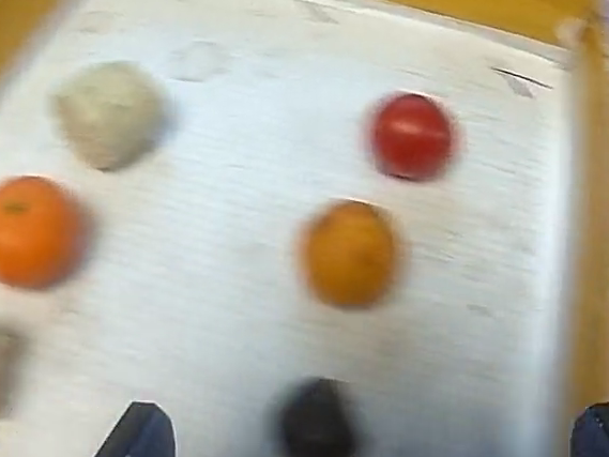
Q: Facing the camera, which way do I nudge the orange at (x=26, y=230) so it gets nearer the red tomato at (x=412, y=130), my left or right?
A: left
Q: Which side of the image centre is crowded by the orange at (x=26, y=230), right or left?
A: left
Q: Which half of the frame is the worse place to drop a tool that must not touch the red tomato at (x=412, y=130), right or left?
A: right
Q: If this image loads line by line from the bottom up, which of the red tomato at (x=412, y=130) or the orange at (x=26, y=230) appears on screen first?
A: the orange
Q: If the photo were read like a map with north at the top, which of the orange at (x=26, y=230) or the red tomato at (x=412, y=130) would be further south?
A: the orange
